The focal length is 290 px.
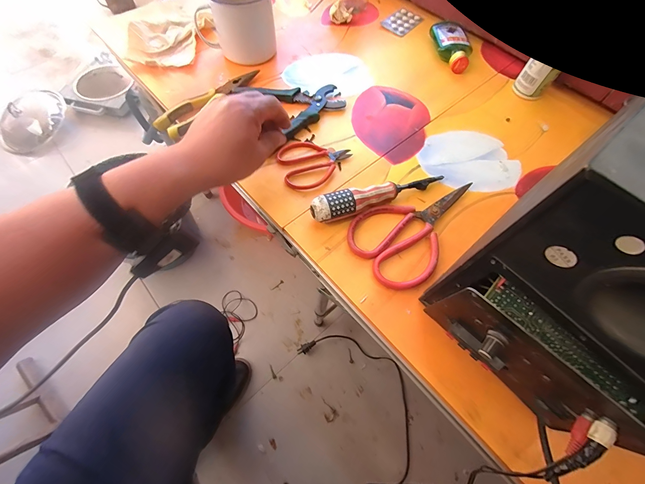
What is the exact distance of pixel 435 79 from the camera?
1.655ft

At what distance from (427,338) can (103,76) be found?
1568 mm

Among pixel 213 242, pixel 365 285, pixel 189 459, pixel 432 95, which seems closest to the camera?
pixel 365 285

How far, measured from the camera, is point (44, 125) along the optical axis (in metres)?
1.133

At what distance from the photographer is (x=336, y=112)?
0.462 metres

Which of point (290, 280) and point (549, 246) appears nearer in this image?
point (549, 246)

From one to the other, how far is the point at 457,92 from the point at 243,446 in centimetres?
87.6

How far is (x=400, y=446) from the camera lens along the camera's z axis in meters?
0.693

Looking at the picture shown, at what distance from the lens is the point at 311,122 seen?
17.47 inches

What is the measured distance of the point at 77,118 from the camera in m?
1.202

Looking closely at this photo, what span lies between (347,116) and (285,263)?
22.21 inches

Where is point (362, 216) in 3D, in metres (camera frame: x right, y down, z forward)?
(0.050, -0.033, 0.366)

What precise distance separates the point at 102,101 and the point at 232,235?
813 mm

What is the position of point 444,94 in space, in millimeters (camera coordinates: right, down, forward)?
(206, -249, 488)

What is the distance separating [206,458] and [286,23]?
959 millimetres

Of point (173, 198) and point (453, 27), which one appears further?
point (453, 27)

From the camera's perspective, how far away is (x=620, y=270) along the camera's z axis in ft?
0.475

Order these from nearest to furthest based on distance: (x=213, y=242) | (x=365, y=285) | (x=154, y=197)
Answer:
(x=154, y=197) → (x=365, y=285) → (x=213, y=242)

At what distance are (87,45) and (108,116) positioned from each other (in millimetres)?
499

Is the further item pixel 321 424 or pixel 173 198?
pixel 321 424

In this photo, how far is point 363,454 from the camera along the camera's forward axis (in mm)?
696

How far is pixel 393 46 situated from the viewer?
0.542 metres

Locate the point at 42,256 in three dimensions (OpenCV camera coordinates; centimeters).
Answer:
(-22.0, 1.2, 22.7)
